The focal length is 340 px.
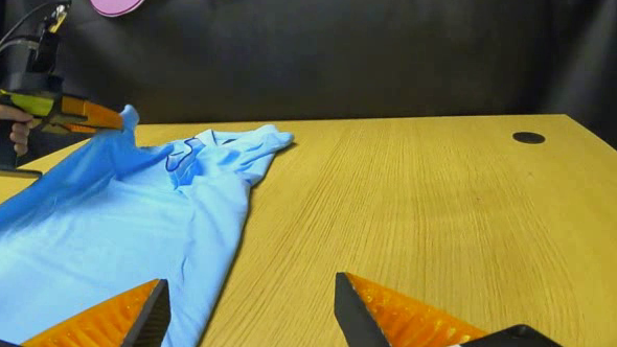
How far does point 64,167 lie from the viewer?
1.224ft

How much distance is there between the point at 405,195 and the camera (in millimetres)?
345

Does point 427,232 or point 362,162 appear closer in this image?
point 427,232

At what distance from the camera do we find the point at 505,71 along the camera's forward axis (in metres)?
0.54

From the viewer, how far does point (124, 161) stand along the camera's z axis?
439 mm

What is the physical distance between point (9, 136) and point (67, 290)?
0.22m

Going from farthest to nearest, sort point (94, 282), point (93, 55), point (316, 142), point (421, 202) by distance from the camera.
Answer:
point (93, 55)
point (316, 142)
point (421, 202)
point (94, 282)

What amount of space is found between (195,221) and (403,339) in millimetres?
267

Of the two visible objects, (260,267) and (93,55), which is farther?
(93,55)

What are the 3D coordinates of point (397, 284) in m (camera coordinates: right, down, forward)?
(0.067, 0.092, 0.225)

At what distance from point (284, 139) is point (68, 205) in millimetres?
344

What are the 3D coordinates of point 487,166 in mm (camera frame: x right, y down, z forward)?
(229, -3, 381)

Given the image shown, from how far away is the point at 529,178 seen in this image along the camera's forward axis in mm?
334

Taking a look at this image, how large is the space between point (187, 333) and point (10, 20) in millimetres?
1159

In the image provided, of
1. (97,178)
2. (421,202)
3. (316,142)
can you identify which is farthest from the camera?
(316,142)

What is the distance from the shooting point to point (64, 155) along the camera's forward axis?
0.62 metres

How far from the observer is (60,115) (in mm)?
313

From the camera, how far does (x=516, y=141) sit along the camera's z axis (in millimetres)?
440

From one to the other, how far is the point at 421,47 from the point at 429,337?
589 mm

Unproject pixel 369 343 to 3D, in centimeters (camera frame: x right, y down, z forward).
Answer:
(2.4, 6.8, 10.3)

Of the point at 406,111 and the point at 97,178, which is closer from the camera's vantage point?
the point at 97,178

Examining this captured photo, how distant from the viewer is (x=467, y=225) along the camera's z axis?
27.9 centimetres

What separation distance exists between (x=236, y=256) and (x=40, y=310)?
0.608 feet
